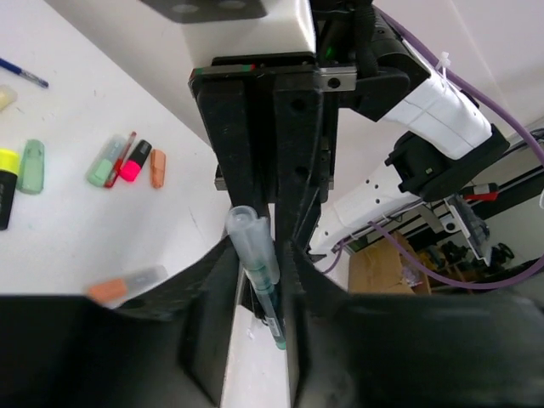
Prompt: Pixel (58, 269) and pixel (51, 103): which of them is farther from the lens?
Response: pixel (51, 103)

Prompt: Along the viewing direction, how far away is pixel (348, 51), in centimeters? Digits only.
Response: 23.3

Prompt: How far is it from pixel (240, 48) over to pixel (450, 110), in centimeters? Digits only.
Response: 25.7

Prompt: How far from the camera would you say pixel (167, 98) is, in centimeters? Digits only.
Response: 77.4

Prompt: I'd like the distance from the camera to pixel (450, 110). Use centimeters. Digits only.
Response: 32.4

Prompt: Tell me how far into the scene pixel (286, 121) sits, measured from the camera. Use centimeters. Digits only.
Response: 15.0

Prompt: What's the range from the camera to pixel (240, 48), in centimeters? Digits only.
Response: 15.2

